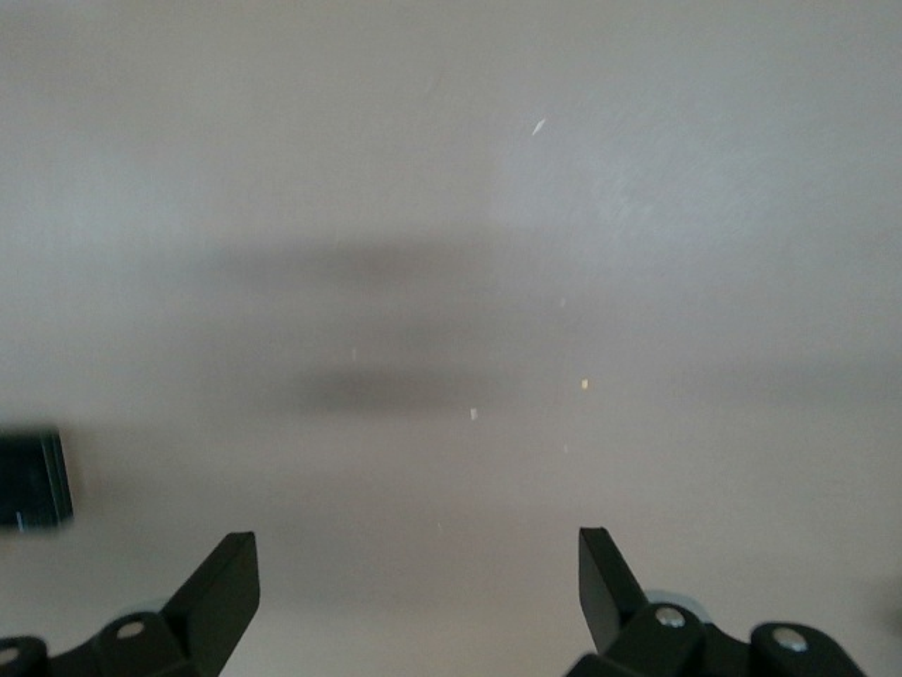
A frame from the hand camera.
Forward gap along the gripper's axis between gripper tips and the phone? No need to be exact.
26 cm
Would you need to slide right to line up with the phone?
No
